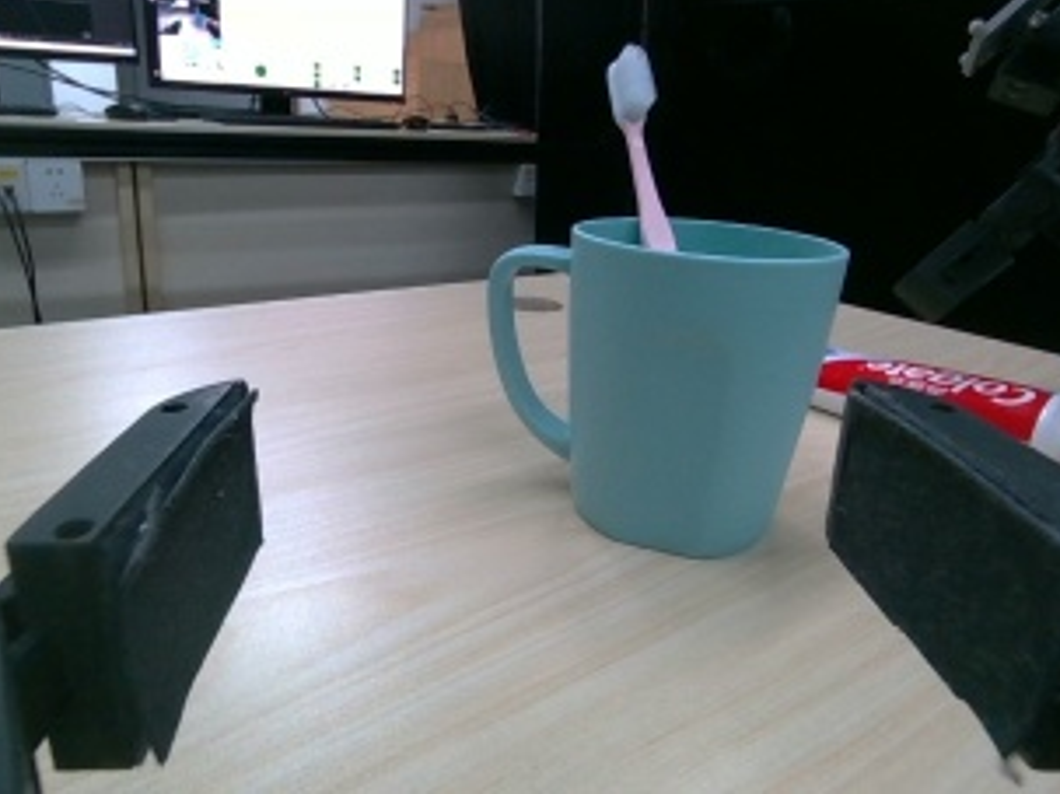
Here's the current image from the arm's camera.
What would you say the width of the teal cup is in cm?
About 11.1 cm.
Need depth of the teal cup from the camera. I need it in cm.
About 21.9 cm.
